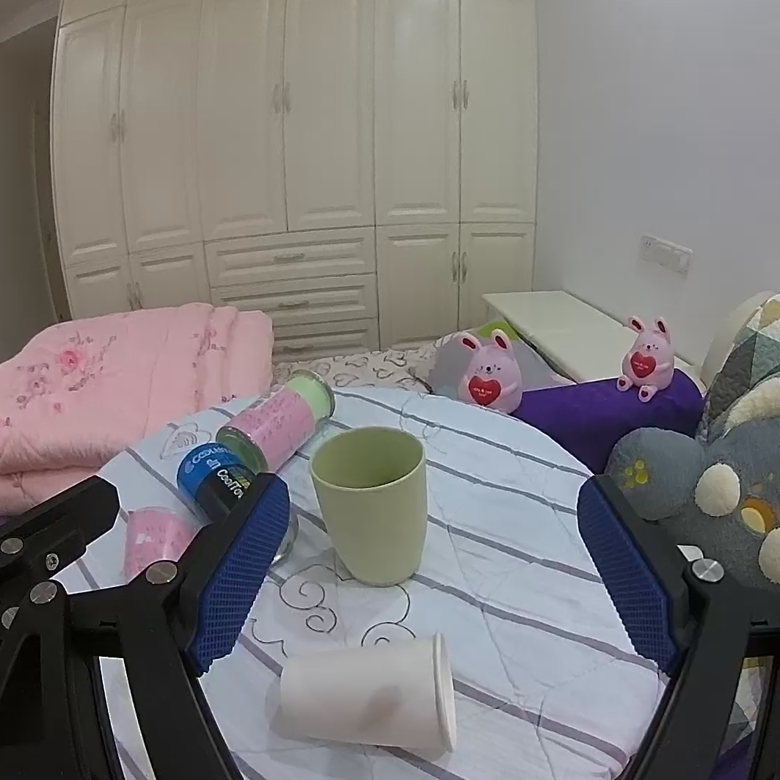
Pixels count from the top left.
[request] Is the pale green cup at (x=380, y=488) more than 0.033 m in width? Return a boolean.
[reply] True
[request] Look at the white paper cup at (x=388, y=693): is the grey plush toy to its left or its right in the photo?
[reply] Right
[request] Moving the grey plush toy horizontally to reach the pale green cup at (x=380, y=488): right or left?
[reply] Left
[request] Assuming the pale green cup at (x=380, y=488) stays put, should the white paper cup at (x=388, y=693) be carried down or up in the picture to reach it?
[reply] Up
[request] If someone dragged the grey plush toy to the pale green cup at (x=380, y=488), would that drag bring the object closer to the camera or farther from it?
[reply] Closer
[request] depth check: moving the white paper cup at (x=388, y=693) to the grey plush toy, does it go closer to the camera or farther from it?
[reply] Farther
